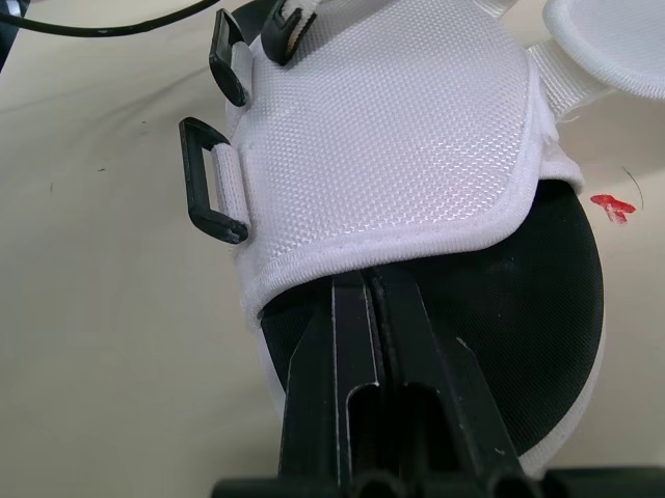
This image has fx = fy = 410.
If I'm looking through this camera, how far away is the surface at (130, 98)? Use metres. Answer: 0.217
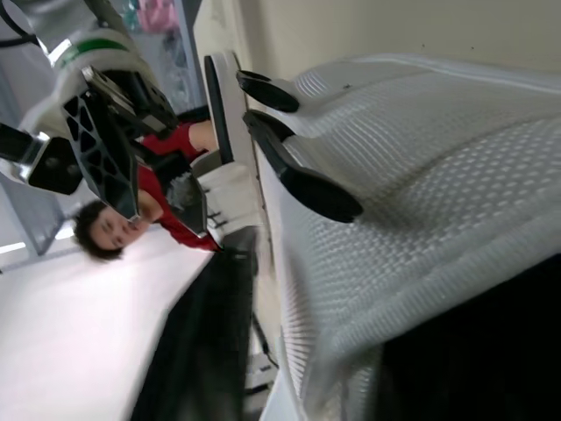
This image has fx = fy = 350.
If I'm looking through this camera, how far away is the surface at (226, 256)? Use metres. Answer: 0.084
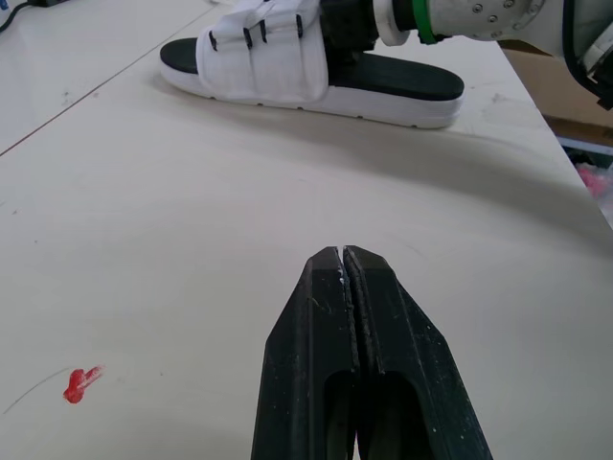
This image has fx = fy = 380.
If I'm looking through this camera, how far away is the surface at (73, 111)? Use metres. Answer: 0.294
